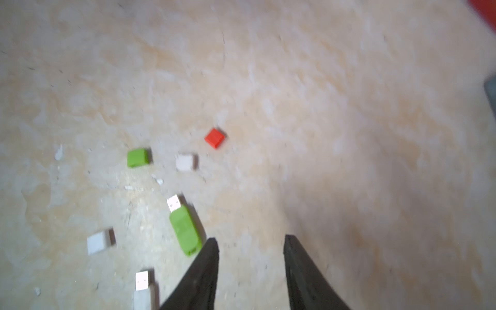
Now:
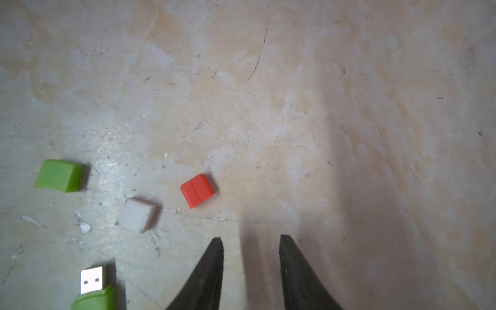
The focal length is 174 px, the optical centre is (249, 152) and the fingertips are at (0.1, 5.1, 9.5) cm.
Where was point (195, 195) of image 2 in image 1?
[214, 141]
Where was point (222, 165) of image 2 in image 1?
[224, 120]
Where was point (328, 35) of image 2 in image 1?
[262, 20]
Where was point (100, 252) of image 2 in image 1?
[173, 191]
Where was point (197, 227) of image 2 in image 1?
[221, 159]
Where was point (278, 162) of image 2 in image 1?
[256, 106]
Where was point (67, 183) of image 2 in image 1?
[143, 158]
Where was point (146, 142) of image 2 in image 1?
[176, 125]
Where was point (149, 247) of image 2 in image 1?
[198, 179]
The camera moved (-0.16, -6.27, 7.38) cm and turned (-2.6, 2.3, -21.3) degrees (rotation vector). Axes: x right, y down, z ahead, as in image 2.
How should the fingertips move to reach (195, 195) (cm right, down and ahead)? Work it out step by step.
In image 1: (214, 141)
Lens distortion: small
Corrected for the turn = (214, 141) rotated by (2.6, -2.3, 21.3) degrees = (215, 120)
Shift in y = 120 − 195 = -75 px
Pixels from centre = 120 − 152 = -32 px
Depth = (focal length × move down − pixels from centre × move ahead) / shift = (174 × (-6.27) − (-32) × 7.38) / (-75) = (-1090.98 − (-236.16)) / (-75) = -854.82 / (-75) = 11.4 cm
Right of the camera ≈ -3.6 cm
Down from the camera ≈ 2.6 cm
Offset = (right, down, depth) − fingertips = (-3.6, 2.6, 11.4) − (0.1, 5.1, 9.5) = (-3.7, -2.5, 1.9) cm
Between the fingers? no
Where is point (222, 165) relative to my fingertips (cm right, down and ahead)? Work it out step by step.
In image 1: (224, 120)
Lens distortion: small, but non-square pixels can throw off triangulation
Depth ≈ 12.8 cm
Right of the camera = (x − centre x) × depth / focal length = (222 − 249) × 12.8 / 174 = -2.0 cm
Down from the camera = (y − centre y) × depth / focal length = (165 − 152) × 12.8 / 174 = 1.0 cm
Offset = (right, down, depth) − fingertips = (-2.0, 1.0, 12.8) − (0.1, 5.1, 9.5) = (-2.1, -4.1, 3.3) cm
Between the fingers? no
